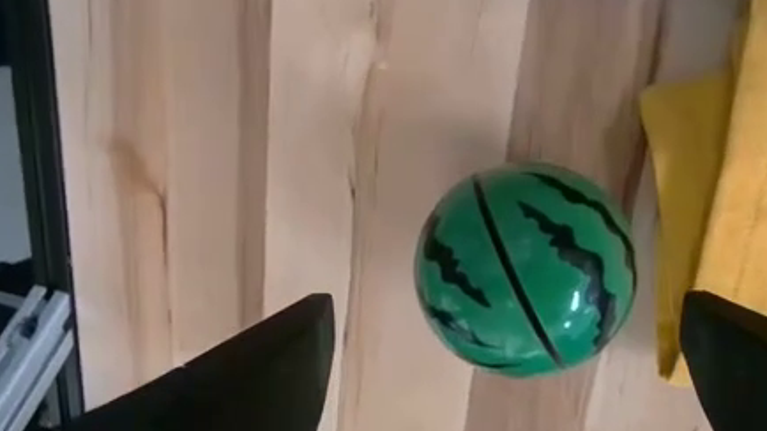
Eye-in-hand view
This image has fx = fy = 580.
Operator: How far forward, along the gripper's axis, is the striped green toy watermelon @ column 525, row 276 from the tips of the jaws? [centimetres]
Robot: 2.8
